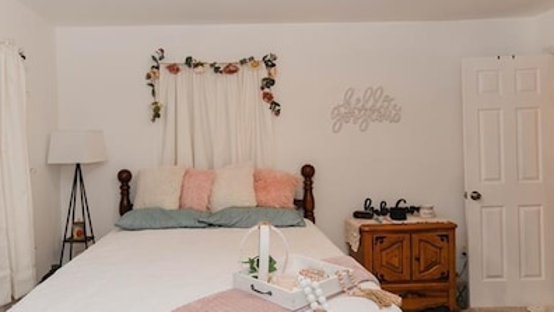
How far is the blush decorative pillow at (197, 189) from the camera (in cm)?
363.5
